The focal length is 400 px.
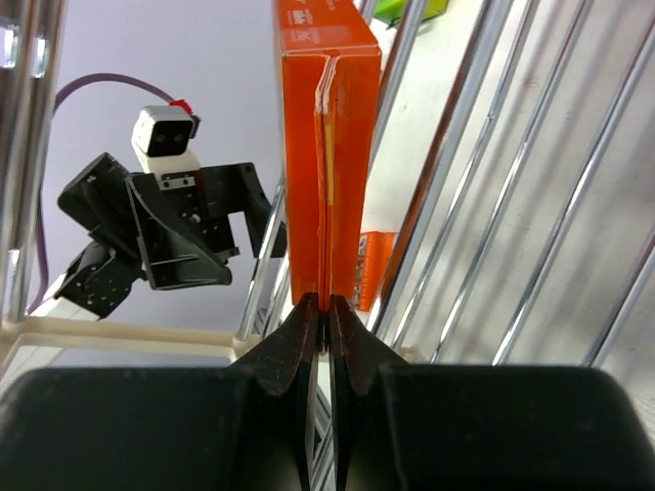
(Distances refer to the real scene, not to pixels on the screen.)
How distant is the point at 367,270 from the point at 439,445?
18.25 inches

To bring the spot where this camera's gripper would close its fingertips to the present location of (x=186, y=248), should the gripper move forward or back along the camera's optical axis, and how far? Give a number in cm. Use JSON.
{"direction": "forward", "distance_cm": 16.6}

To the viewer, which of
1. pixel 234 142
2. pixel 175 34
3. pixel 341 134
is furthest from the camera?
pixel 234 142

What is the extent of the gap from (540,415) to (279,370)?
53 mm

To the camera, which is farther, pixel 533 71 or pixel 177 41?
pixel 177 41

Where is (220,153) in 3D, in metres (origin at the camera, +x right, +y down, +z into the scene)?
(-0.207, -0.178, 0.793)

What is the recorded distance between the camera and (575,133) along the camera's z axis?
0.996 feet

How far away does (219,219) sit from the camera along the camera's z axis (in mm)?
410

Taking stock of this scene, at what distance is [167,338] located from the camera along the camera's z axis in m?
0.317

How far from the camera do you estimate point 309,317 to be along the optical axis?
0.374 ft

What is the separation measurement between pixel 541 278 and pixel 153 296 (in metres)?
0.736

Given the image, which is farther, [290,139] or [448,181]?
[448,181]

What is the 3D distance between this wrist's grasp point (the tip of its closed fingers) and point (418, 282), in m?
0.303

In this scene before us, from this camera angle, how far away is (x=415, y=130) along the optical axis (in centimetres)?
49.4

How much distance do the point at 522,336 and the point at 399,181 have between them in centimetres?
25.0

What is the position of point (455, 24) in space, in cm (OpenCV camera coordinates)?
(15.0, -25.3, 45.8)

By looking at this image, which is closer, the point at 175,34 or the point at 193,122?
the point at 193,122

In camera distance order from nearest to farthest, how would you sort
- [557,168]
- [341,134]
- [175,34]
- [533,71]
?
[341,134], [557,168], [533,71], [175,34]

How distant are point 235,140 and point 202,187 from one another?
0.432 metres

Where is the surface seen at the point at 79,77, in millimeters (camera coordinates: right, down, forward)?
(-413, -280, 668)

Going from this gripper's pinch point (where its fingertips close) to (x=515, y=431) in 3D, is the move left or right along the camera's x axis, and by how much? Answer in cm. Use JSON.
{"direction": "right", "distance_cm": 1.7}

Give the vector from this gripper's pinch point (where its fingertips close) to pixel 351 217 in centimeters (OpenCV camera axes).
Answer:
(1.1, -2.7, -2.8)

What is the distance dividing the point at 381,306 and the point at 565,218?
0.206 meters

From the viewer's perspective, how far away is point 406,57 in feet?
0.617

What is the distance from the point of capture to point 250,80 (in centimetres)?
77.0

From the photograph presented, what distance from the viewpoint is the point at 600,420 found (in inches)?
1.21

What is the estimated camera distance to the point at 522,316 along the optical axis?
0.317 meters
